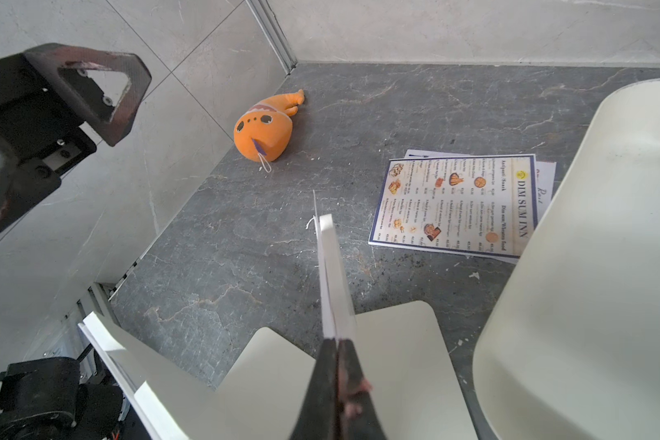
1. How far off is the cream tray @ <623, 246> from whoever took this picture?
About 0.281 metres.
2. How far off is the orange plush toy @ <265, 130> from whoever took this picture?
About 0.523 metres.
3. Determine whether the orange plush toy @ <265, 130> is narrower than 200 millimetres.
Yes.
